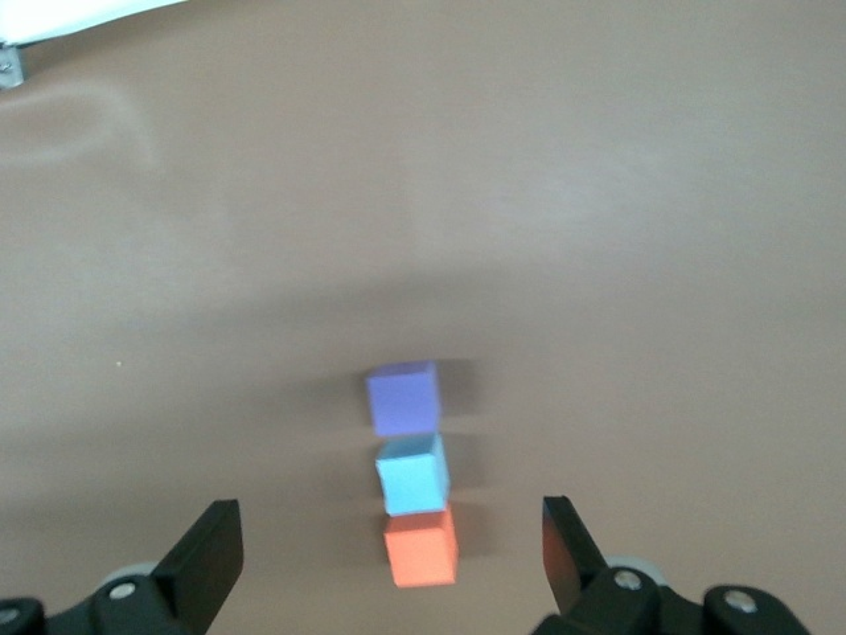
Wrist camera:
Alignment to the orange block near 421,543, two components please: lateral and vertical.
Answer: Right 0.9 cm, down 21.1 cm.
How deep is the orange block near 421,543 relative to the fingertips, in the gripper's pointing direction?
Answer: Approximately 33.9 cm.
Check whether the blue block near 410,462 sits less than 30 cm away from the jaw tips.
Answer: No.
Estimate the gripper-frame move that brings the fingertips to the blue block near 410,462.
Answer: Left 0.2 cm, down 12.3 cm, forward 33.8 cm.
